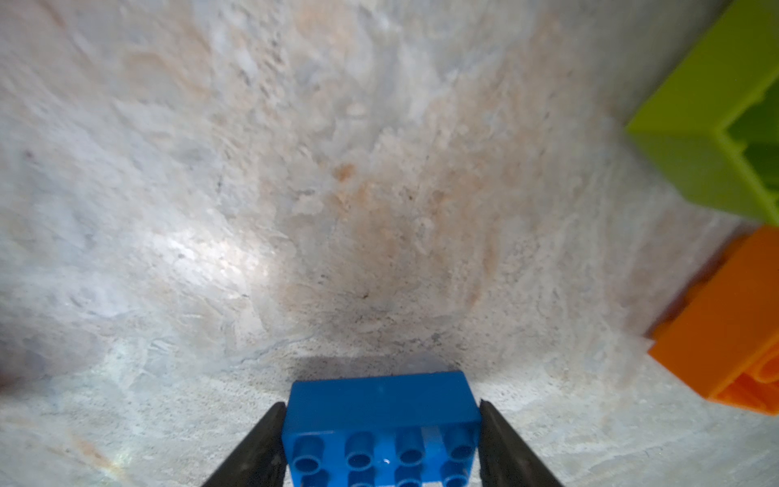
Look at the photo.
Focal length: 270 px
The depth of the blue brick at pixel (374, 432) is 8 cm.
